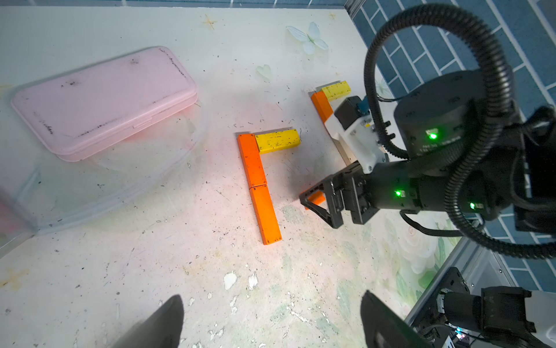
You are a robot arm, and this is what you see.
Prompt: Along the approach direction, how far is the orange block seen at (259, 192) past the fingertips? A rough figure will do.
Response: 9 inches.

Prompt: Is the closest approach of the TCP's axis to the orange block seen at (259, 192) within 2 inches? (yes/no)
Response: No.

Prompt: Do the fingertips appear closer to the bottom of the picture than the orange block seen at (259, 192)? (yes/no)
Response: Yes.

